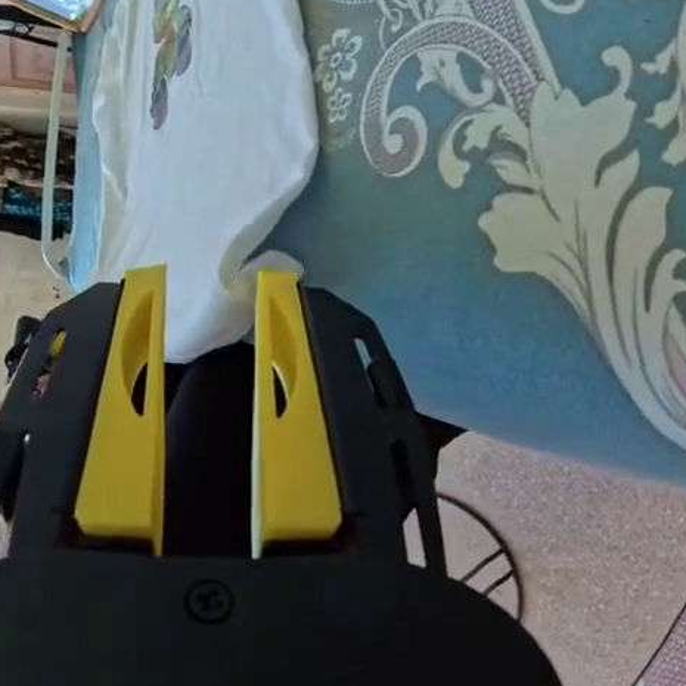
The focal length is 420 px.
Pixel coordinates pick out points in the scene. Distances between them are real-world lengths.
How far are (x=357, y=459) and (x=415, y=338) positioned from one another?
118mm

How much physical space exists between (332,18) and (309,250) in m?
0.14

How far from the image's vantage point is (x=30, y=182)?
1.80 meters

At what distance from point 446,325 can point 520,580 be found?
79.1cm

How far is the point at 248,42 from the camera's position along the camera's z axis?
26.6cm

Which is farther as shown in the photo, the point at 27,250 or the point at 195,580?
the point at 27,250

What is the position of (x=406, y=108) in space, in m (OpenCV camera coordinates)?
(0.035, -0.104, 0.176)

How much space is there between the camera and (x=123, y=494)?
0.06 m

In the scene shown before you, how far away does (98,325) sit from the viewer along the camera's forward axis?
0.267ft

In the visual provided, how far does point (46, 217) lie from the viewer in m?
1.00

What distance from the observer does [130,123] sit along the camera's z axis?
53.6 cm

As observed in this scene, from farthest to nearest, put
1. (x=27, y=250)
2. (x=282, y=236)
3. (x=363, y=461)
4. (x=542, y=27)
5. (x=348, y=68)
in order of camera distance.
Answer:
1. (x=27, y=250)
2. (x=282, y=236)
3. (x=348, y=68)
4. (x=542, y=27)
5. (x=363, y=461)

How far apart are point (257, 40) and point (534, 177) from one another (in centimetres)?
24.1

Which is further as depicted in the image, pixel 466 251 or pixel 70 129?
pixel 70 129

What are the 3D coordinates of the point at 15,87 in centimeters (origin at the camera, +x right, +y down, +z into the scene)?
(-172.3, -141.6, 149.8)

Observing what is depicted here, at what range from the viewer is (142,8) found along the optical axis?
19.04 inches

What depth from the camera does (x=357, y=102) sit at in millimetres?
196

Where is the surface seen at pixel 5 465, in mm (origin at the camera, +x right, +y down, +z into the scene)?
(-56, 24, 55)

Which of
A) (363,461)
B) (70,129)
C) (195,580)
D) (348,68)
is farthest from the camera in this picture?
(70,129)

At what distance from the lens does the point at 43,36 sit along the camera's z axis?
1.01 m

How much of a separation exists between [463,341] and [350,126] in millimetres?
123

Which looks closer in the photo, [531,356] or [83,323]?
[83,323]

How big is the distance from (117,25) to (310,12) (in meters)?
0.74
